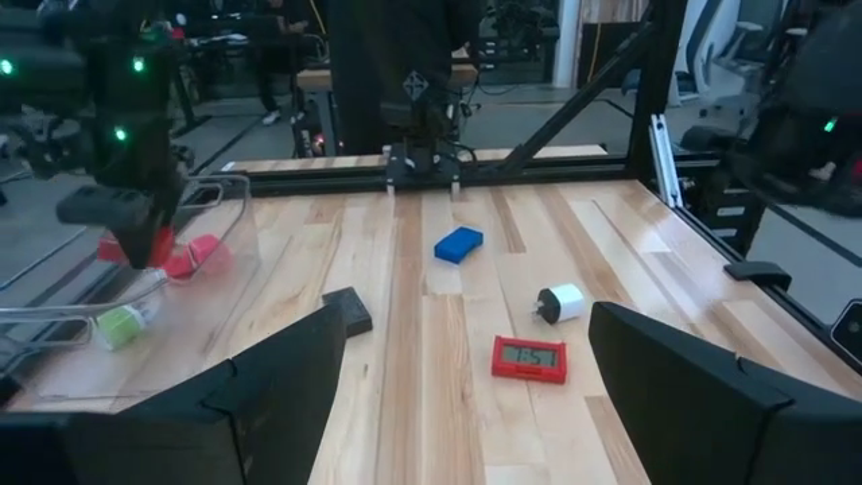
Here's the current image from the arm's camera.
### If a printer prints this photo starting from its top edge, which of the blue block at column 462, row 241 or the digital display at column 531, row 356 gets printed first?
the blue block

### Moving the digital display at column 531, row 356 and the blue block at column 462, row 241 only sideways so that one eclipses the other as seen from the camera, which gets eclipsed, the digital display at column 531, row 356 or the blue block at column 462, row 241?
the blue block

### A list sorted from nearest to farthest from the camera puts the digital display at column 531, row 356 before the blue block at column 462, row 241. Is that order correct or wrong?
correct

